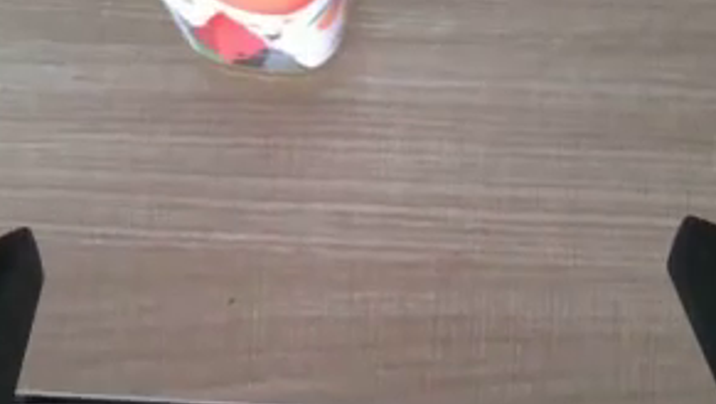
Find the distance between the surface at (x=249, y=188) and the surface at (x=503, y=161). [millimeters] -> Straight line: 98 millimeters.
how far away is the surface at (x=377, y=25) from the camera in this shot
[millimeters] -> Roughly 325 millimeters from the viewpoint.
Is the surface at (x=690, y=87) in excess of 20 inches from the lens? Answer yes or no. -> No
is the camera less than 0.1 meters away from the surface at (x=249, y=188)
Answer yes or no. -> No
